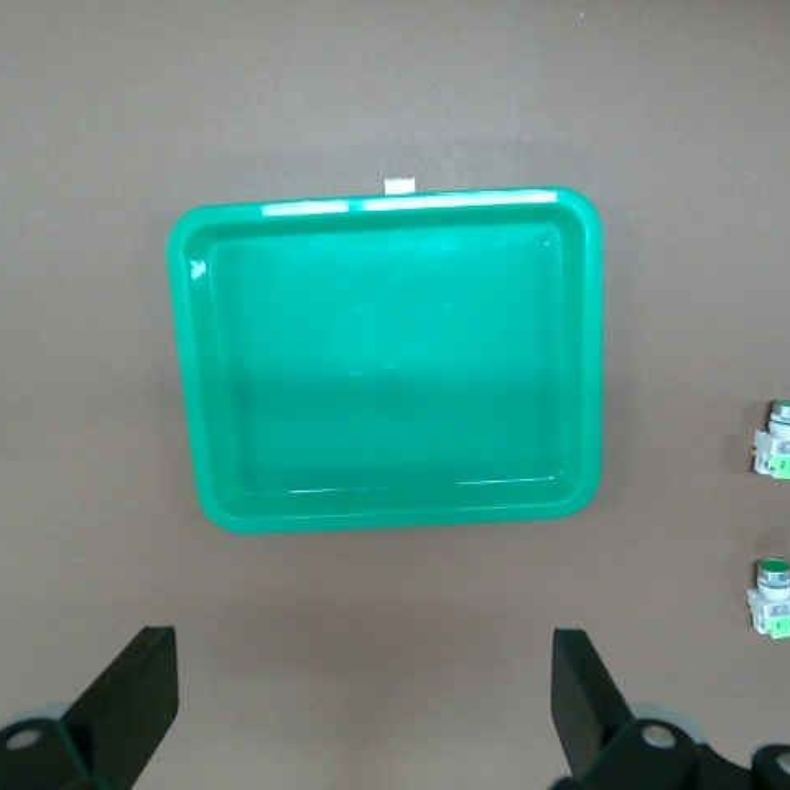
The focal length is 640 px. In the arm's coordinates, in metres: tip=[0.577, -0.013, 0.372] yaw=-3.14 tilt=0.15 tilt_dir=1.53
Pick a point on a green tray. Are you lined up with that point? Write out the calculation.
Green tray: at (392, 354)
Spot straight below the gripper: (396, 372)
Offset right in the image: about -0.004 m
Offset up in the image: about 0.015 m
Image right, in the arm's axes = (cos(yaw), sin(yaw)) = (cos(-3.14), sin(-3.14)) = (-1.000, -0.002)
Image up, in the arm's axes = (-sin(yaw), cos(yaw)) = (0.002, -1.000)
Move = offset right * image right + offset up * image up = -0.004 * (-1.000, -0.002) + 0.015 * (0.002, -1.000) = (0.004, -0.015) m
Target = tip + move = (0.577, -0.013) + (0.004, -0.015) = (0.581, -0.028) m
Distance to move = sqrt(0.004^2 + (-0.015)^2) = 0.016 m
Lined up (within 0.02 m)? 0.016 < 0.02, so yes
